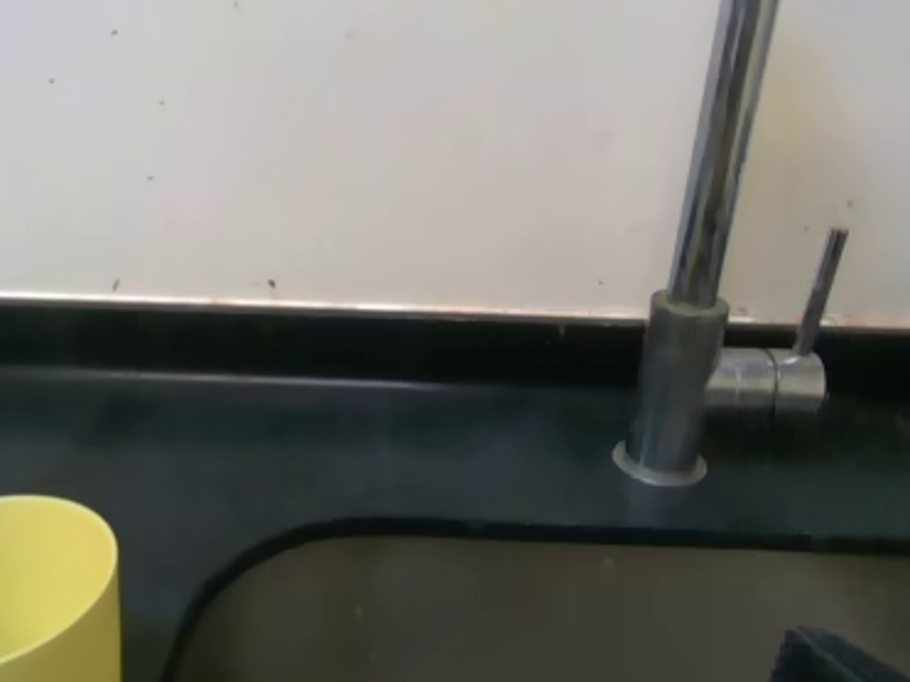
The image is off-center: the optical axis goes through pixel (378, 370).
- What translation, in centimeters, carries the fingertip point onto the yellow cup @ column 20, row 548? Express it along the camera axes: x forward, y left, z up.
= 16.8, 11.9, -2.4
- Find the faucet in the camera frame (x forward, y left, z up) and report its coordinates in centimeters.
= 39.0, -15.8, -0.3
